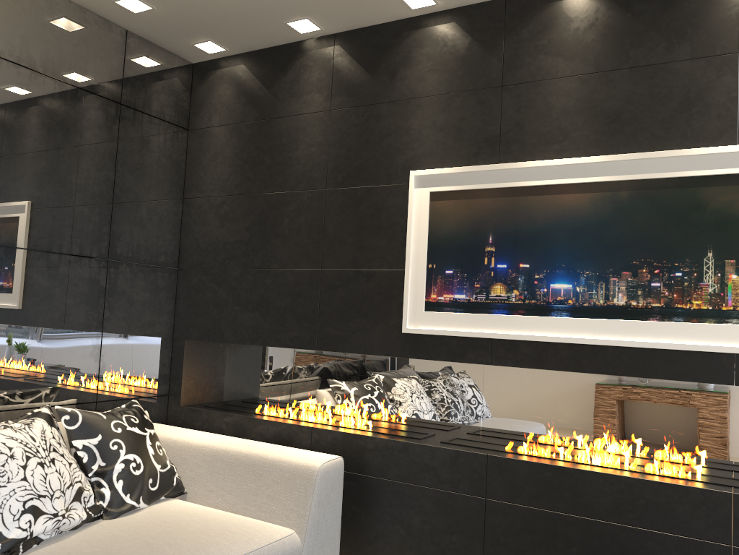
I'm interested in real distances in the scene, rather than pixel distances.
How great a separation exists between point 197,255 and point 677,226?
264 cm

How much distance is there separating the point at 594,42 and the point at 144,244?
2.62 meters

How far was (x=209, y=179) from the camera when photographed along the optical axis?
390cm

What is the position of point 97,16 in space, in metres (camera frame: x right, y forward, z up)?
(-1.47, 3.45, 1.41)

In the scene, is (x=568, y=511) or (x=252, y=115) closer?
(x=568, y=511)

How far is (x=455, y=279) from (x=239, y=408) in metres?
1.66

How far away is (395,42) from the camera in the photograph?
3.32m

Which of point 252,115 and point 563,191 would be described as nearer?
point 563,191

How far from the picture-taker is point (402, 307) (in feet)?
10.4

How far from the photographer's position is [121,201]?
142 inches

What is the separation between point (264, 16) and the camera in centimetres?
338

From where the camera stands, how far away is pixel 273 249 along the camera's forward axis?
142 inches

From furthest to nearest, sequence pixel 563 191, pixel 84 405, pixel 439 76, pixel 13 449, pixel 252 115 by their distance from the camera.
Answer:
pixel 252 115 > pixel 84 405 > pixel 439 76 > pixel 563 191 > pixel 13 449

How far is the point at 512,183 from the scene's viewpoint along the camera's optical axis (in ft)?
9.62

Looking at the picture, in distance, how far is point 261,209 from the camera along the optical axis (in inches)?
145

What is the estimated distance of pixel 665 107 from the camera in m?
2.65

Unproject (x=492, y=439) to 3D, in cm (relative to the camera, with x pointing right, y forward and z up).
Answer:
(63, 327, -83)

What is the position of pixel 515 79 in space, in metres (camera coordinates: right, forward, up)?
(0.68, 2.98, 0.92)

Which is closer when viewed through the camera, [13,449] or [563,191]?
[13,449]

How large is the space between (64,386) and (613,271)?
2.74 meters

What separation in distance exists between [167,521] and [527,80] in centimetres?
250

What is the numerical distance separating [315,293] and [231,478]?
103 cm

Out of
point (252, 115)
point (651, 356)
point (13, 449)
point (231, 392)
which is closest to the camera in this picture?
point (13, 449)
